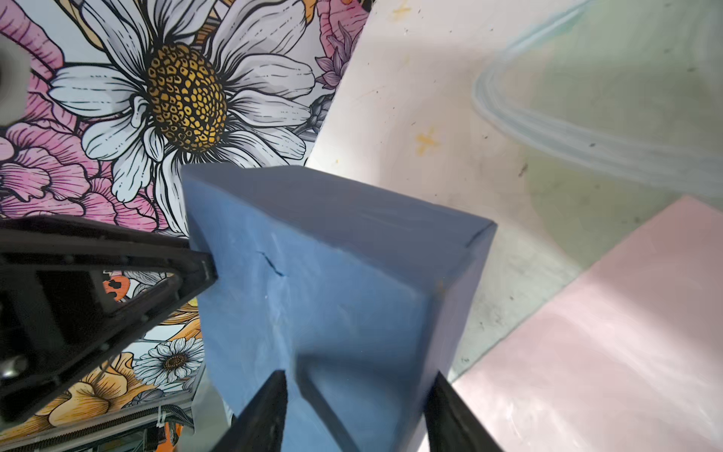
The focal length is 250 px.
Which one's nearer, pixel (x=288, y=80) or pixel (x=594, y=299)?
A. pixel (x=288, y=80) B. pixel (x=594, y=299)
B.
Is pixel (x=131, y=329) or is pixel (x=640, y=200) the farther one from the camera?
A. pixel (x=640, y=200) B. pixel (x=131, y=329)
A.
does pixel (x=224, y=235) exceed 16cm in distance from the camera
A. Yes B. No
B.
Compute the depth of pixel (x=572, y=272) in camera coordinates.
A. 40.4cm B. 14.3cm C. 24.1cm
B.
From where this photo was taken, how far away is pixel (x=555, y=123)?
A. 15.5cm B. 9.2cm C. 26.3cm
A.
